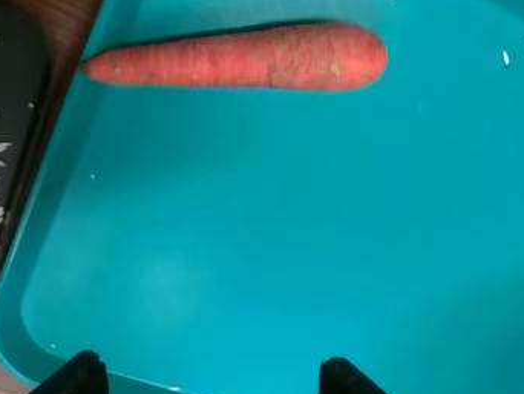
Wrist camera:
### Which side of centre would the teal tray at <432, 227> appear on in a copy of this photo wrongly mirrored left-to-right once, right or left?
left

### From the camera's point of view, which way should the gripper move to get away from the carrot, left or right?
left

